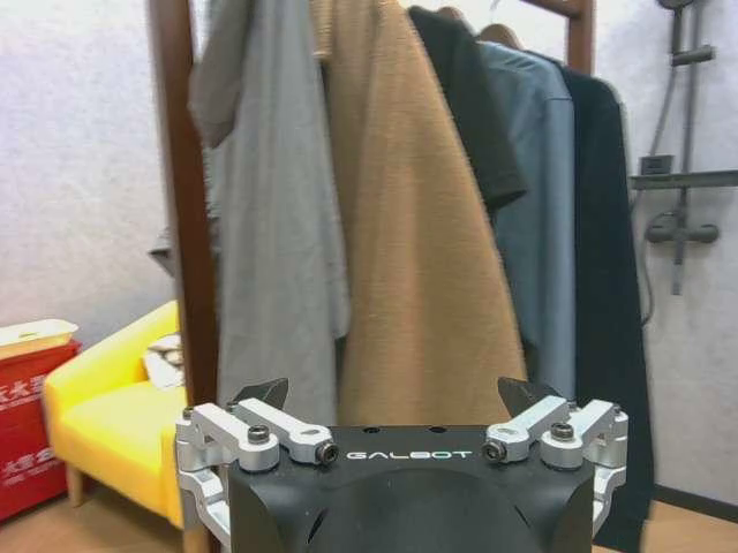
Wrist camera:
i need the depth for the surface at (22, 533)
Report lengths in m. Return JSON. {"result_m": 1.416}
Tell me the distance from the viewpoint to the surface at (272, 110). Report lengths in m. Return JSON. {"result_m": 0.307}
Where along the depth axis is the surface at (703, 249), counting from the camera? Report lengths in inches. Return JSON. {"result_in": 55.7}
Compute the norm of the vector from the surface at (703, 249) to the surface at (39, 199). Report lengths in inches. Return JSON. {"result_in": 91.1}
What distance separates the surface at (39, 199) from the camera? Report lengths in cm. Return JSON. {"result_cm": 168.9}
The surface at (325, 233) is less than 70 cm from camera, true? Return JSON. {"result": true}
